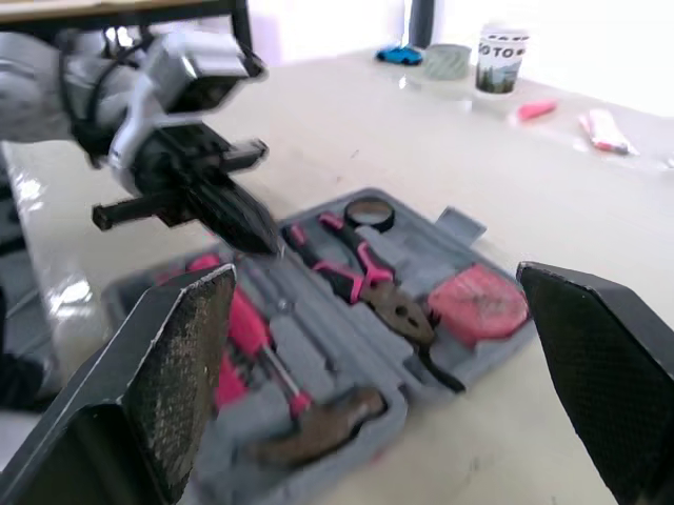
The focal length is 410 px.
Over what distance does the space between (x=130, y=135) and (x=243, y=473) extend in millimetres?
199

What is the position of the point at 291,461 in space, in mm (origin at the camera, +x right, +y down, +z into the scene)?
(-25, 103, 203)

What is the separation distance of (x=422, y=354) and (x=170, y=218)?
184mm

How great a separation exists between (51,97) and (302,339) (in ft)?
0.783

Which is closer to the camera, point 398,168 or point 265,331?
point 265,331

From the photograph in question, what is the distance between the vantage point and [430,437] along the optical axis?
0.732 feet

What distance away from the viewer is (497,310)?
27.3 centimetres

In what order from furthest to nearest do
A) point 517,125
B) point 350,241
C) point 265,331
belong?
point 517,125 > point 350,241 > point 265,331

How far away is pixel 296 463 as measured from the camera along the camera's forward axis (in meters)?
0.203

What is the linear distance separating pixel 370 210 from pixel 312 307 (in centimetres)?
13.1

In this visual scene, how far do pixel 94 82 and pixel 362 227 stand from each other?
8.66 inches

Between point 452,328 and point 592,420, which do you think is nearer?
point 592,420

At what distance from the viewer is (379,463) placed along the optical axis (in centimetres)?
21.3

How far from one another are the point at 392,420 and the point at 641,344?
0.172 metres

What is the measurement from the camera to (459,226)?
1.100 feet

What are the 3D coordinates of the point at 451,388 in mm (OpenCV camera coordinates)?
(63, 77, 232)

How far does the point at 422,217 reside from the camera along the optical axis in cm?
35.0

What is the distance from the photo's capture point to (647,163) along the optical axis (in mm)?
485

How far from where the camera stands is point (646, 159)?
49.5cm

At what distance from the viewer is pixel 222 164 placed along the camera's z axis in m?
0.266

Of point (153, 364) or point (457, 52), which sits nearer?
point (153, 364)

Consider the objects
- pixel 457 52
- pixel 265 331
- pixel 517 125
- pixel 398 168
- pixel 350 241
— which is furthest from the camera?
pixel 457 52

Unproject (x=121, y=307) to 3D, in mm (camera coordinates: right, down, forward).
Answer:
(-154, 38, 285)
